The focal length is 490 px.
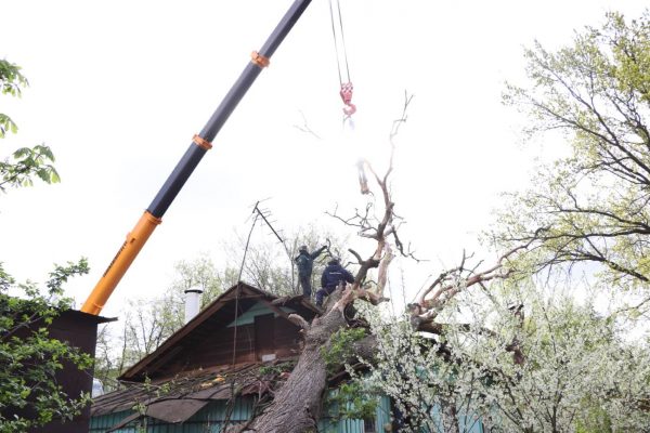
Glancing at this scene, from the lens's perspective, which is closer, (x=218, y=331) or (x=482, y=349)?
(x=482, y=349)

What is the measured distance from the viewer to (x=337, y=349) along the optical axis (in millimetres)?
8516

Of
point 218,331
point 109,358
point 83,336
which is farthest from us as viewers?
point 109,358

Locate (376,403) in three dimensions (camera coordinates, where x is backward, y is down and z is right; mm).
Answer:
(-8289, 3181, 876)

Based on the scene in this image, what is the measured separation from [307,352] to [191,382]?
4.83 metres

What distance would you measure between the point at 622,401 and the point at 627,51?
389 inches

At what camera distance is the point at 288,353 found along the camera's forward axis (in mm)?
12148

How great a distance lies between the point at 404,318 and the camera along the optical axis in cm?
827

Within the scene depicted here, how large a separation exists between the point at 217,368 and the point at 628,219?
1306cm

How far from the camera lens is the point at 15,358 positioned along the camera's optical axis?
18.1ft

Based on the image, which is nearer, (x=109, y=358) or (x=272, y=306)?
(x=272, y=306)

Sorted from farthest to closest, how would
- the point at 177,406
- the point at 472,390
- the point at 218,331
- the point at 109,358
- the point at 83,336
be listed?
the point at 109,358, the point at 218,331, the point at 177,406, the point at 83,336, the point at 472,390

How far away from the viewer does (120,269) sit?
10.2 meters

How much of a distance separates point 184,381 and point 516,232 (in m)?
10.9

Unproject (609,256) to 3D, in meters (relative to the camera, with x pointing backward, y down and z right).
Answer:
(-14.67, 1.19, 8.57)

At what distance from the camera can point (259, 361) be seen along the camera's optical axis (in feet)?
41.5

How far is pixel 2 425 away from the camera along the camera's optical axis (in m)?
5.30

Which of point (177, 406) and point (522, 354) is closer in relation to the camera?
point (522, 354)

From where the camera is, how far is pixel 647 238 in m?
14.8

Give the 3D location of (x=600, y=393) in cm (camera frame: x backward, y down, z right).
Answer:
(-761, 277, 431)

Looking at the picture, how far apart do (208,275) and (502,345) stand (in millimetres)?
28530

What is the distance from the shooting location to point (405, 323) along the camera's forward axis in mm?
8117

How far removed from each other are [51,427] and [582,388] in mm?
8270
